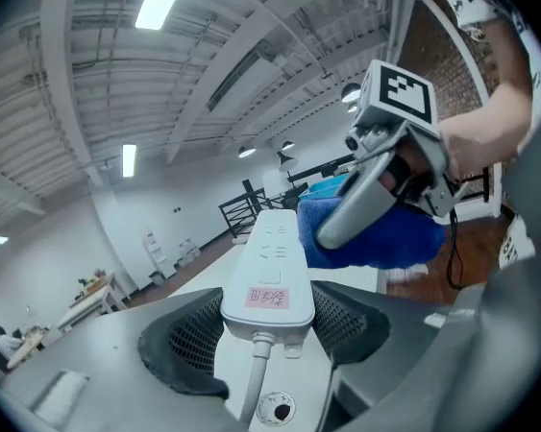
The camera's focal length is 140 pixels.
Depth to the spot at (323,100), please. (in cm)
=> 360.3
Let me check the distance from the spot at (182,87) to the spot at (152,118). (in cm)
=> 80.1
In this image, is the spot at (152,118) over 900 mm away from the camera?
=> Yes
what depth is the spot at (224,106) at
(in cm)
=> 217.5
